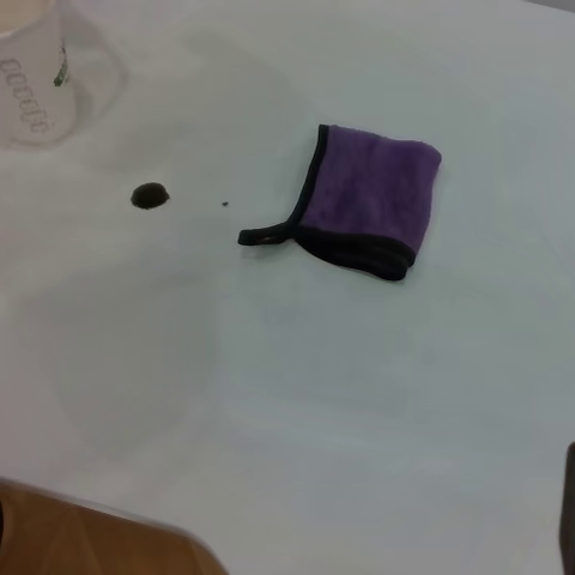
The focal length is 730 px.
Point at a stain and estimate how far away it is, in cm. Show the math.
Pixel: (147, 195)
Opposite edges: (130, 201), (166, 191)
Apparent size = √((166 − 130)² + (201 − 191)²) = 37 px
Real size ≈ 2.8 cm
Depth = focal length × real size / apparent size = 730 × 2.8 / 37 = 55.2 cm
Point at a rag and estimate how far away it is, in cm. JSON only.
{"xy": [365, 204], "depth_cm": 57.1}
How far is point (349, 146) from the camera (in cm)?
60.2
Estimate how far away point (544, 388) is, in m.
0.512
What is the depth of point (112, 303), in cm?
52.2
